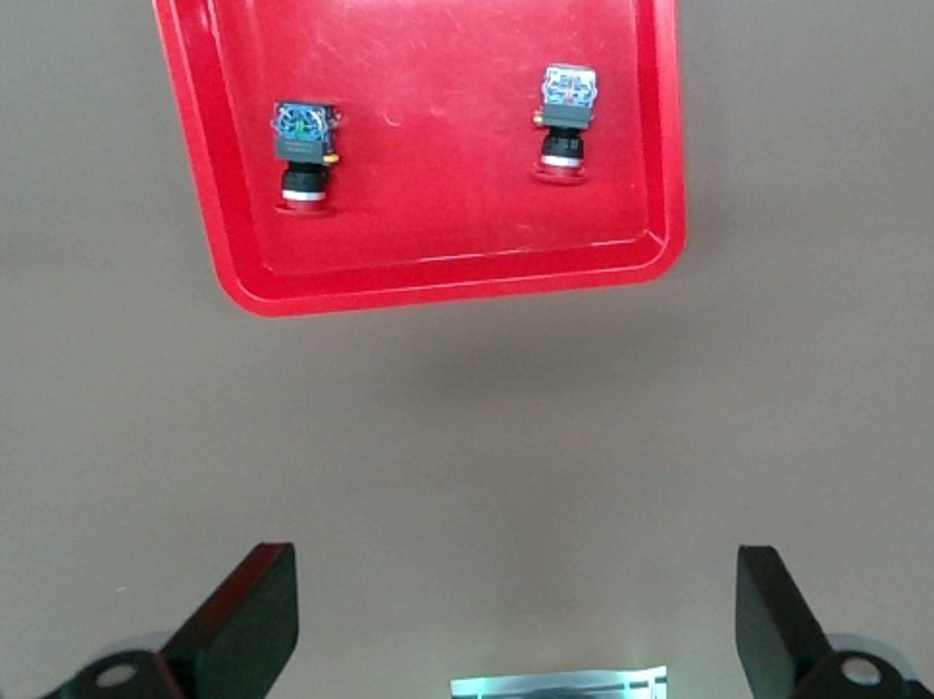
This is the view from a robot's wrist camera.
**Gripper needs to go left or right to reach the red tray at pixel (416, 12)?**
left

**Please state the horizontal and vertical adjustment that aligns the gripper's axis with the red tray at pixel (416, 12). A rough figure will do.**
left: 4 in; up: 8 in

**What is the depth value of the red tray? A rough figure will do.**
approx. 20 in

